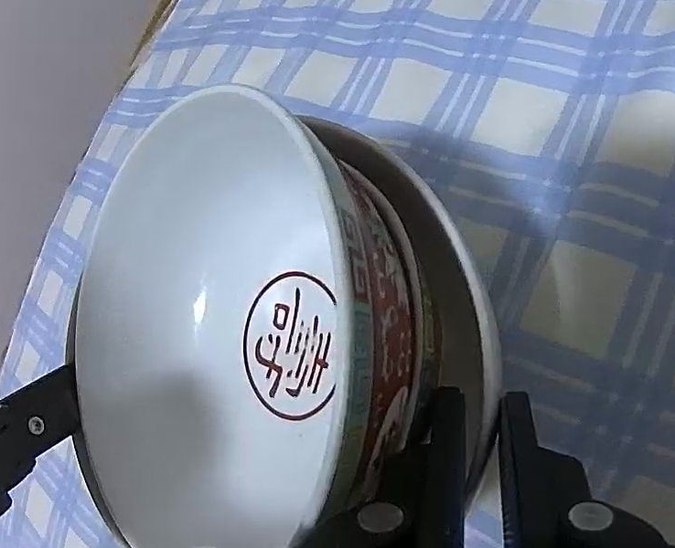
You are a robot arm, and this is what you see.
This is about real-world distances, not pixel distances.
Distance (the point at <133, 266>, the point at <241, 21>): 20.8 centimetres
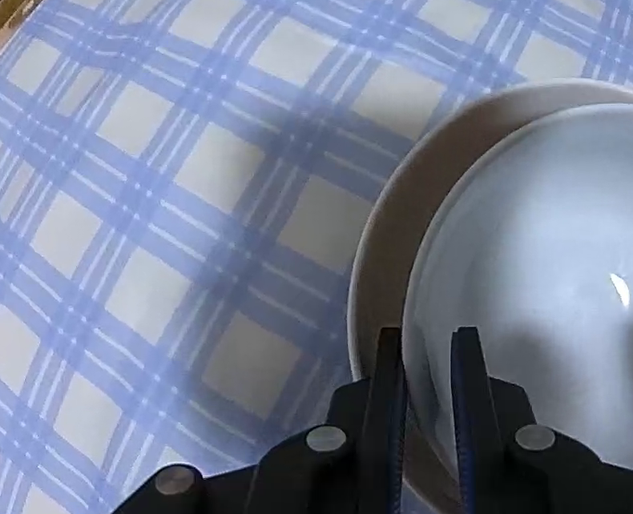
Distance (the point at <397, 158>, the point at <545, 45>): 9.5 centimetres
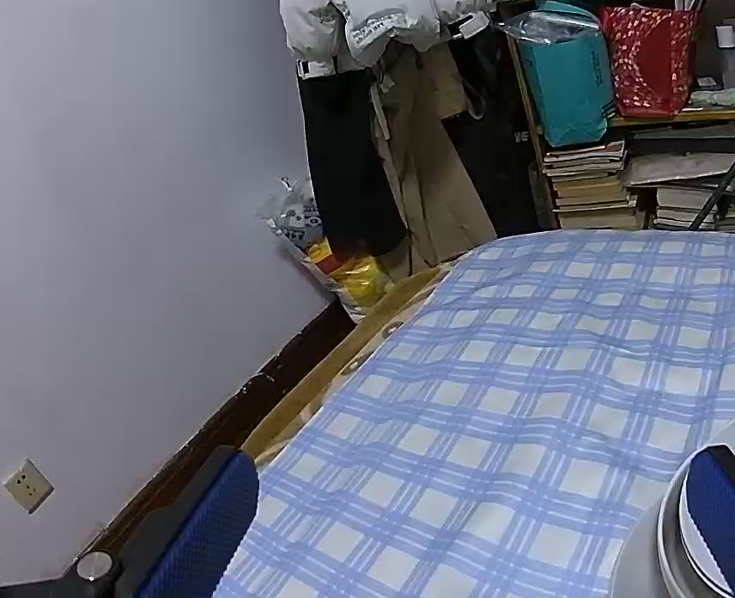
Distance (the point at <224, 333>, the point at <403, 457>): 94.2 centimetres
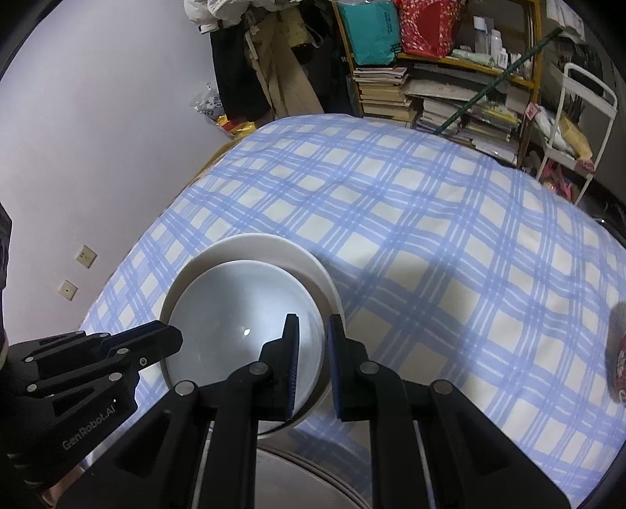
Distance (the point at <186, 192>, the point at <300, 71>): 71.5 centimetres
